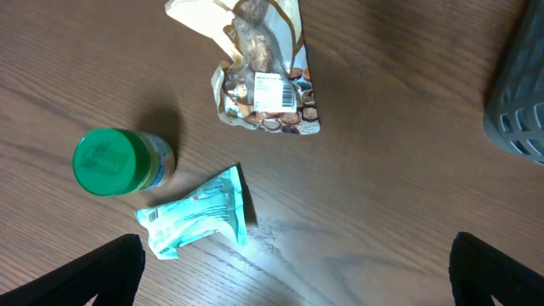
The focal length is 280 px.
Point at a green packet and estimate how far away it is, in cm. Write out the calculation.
Position in the image: (206, 212)
Endpoints: (148, 245), (243, 203)
Size in pixels = √((243 - 148)² + (245 - 203)²) = 104 px
Actual size ≈ 11.1 cm
Depth = focal length × actual size / size in pixels = 280 × 11.1 / 104 = 29.9 cm
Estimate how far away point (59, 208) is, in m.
0.352
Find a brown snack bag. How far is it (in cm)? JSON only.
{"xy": [263, 88], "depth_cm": 29.4}
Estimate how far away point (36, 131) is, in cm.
35.8
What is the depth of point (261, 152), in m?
0.326
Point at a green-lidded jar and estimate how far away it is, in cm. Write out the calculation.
Position in the image: (123, 161)
Endpoints: (123, 129), (123, 194)
Size in pixels = 194 - 129 = 65 px
Actual size ≈ 6.1 cm
Depth = focal length × actual size / size in pixels = 280 × 6.1 / 65 = 26.3 cm
